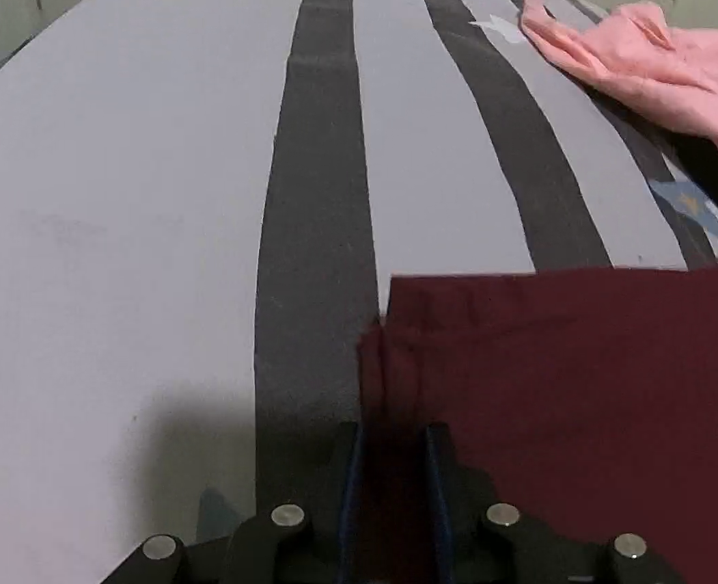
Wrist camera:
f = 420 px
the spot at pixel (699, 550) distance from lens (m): 0.095
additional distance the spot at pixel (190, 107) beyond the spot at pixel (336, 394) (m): 0.070
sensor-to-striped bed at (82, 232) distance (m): 0.144
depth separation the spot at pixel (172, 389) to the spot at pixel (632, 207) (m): 0.066
